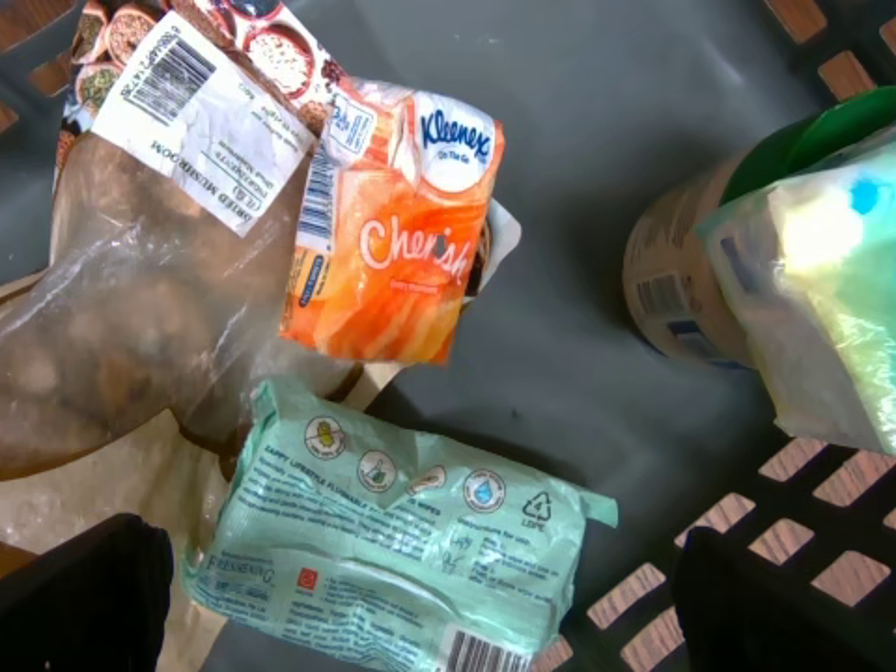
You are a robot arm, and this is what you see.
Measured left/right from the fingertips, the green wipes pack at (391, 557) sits 0.007 m to the left.
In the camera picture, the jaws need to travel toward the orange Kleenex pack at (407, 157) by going up.
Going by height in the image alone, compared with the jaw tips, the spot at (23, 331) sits higher.
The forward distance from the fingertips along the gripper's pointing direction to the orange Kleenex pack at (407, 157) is 0.090 m.
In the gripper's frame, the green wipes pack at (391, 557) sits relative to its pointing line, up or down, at 0.064 m down.
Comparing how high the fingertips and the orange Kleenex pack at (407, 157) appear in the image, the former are lower.
